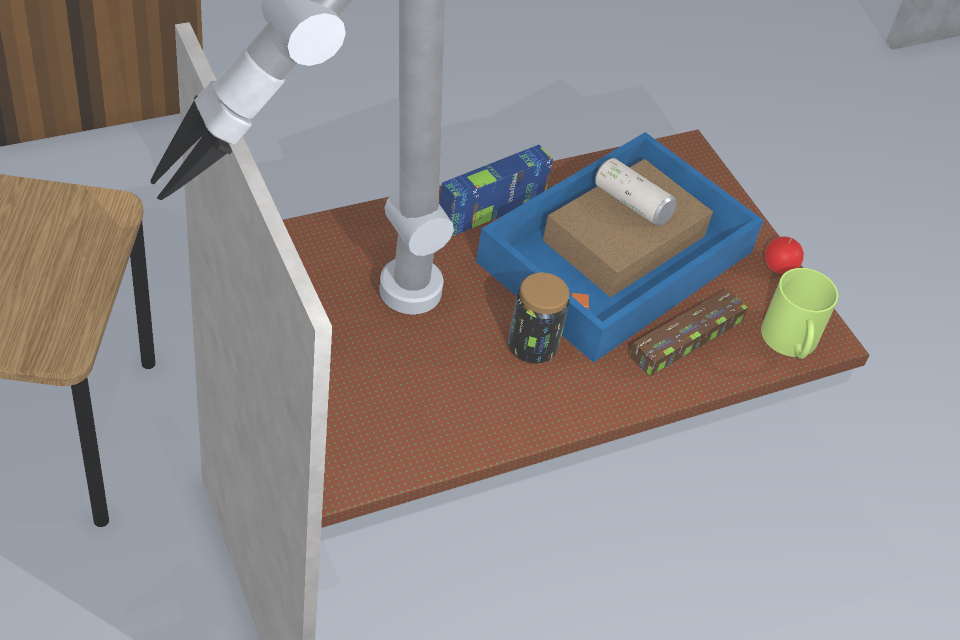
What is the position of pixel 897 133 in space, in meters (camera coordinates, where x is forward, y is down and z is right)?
(3.612, -0.482, 1.078)

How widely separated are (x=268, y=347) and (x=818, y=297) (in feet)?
2.86

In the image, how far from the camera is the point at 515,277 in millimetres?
2147

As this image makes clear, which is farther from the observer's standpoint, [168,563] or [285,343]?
[168,563]

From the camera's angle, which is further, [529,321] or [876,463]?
[876,463]

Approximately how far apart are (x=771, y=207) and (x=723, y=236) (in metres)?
1.11

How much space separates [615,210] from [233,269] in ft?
2.14

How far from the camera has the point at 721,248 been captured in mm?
2185

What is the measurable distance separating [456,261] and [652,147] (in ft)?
1.32

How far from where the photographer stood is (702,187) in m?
2.29

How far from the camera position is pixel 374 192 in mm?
3247

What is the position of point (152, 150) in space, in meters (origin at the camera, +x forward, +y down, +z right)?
(3.254, -0.394, -0.762)

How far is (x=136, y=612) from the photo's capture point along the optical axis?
247.9cm

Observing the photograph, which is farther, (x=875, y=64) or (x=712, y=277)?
(x=875, y=64)

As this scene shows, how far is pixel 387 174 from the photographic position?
10.800ft

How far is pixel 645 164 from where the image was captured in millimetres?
2314

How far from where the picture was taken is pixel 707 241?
2.30 m
